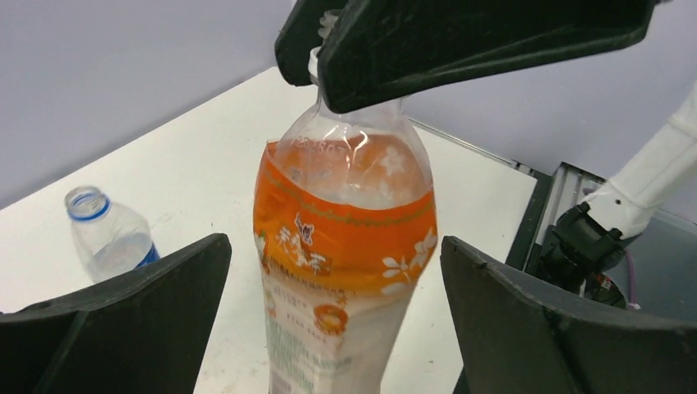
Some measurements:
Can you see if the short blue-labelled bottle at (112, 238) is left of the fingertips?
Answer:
yes
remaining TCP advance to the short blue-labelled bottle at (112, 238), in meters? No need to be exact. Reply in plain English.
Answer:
To be level with the short blue-labelled bottle at (112, 238), the gripper must still advance 0.09 m.
